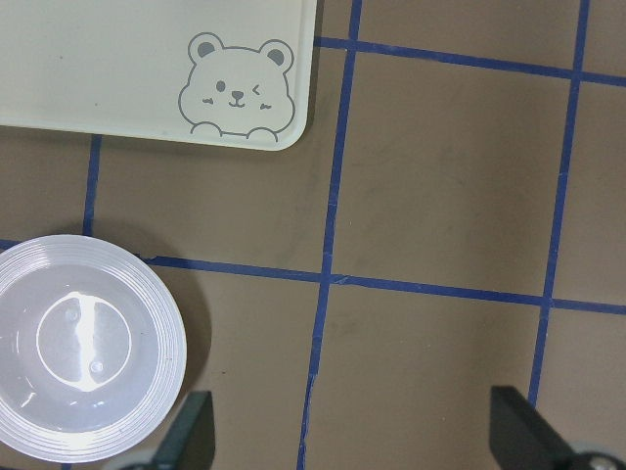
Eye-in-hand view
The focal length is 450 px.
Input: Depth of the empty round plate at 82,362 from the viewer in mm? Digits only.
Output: 465
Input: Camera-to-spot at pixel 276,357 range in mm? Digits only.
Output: 480
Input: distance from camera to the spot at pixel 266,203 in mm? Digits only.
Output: 468
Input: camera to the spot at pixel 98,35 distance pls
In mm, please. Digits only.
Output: 449
